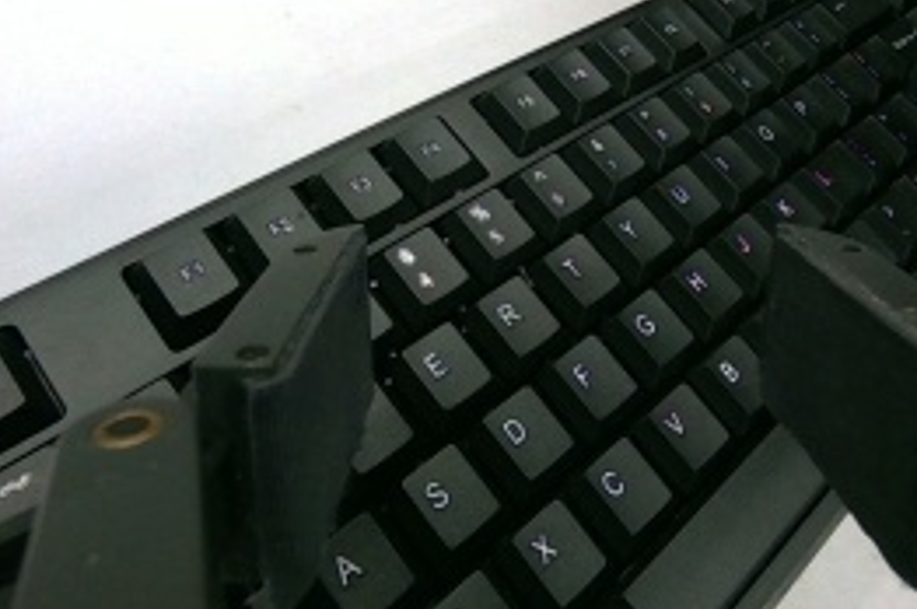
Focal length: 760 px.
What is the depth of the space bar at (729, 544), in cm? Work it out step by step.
Actual size ≈ 1.5 cm
Endpoints: (697, 516), (757, 569)
Apparent size = √((757 - 697)² + (569 - 516)²) = 80 px
Distance = focal length · actual size / apparent size = 760 · 1.5 / 80 = 14.2 cm
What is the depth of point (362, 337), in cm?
9.8
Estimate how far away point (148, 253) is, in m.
0.141
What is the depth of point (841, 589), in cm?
16.4
